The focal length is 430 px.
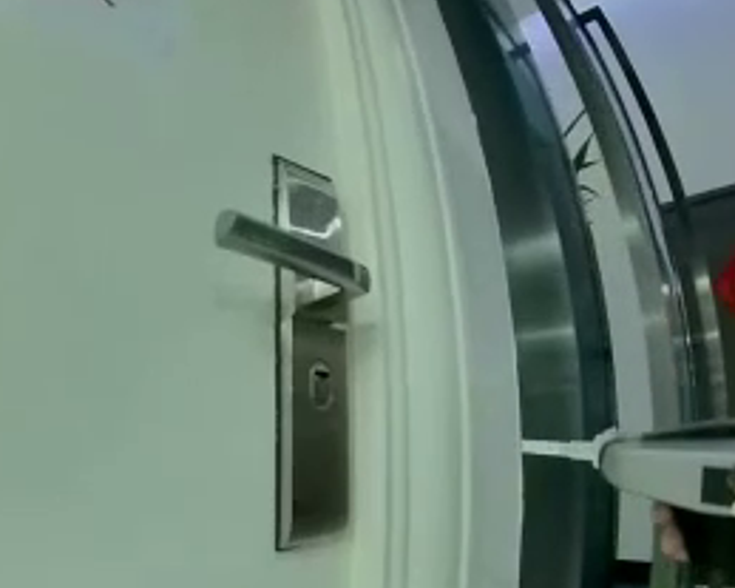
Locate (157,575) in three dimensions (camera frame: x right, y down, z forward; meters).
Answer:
(-0.122, 0.173, 0.203)

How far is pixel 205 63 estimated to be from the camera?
376 millimetres

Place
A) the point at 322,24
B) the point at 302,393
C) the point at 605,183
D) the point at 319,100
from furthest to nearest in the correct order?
the point at 605,183 > the point at 322,24 > the point at 319,100 > the point at 302,393

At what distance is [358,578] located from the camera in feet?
1.059

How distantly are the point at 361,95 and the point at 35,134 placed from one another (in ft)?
1.192

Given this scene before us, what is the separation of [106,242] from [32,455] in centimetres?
14.8

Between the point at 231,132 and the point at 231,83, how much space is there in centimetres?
6.2

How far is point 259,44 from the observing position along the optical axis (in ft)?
1.460

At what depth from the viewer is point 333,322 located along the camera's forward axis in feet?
1.218

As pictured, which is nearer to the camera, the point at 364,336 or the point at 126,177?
the point at 126,177

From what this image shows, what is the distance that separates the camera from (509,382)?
58.2cm

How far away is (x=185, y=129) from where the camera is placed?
1.090 feet

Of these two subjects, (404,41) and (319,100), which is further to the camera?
(404,41)

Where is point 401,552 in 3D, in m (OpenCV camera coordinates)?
(0.040, 0.218, 0.334)

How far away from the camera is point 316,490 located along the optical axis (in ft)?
1.021

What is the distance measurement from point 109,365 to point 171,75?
0.265m

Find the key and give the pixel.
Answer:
(563, 450)

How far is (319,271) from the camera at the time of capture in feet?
0.974
